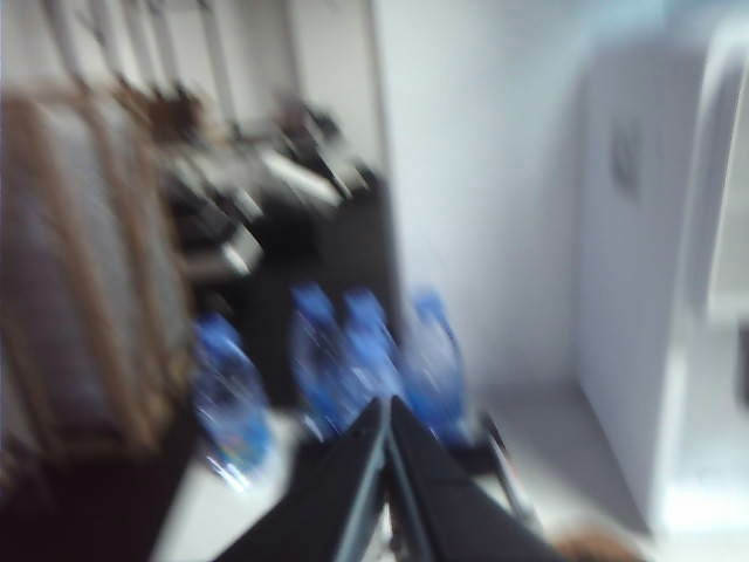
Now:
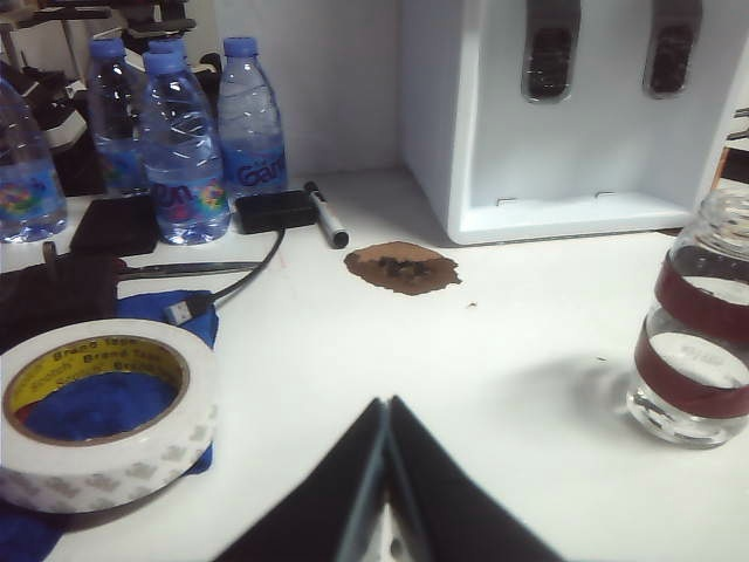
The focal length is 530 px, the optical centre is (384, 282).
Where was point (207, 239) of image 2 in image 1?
hidden
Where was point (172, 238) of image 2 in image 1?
hidden
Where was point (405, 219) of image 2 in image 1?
[590, 480]
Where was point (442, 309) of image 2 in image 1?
out of view
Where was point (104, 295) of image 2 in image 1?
out of view
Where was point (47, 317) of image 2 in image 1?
out of view
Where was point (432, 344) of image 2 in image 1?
out of view
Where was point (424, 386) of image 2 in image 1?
out of view
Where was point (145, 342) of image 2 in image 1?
out of view
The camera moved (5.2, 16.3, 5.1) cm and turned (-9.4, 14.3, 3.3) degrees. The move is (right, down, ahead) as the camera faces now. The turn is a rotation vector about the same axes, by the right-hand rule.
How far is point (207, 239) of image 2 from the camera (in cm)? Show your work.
Match in image 1: hidden, so can't triangulate
Depth ≈ 51.4 cm
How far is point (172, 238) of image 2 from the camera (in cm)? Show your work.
Match in image 1: hidden, so can't triangulate
Depth ≈ 51.0 cm
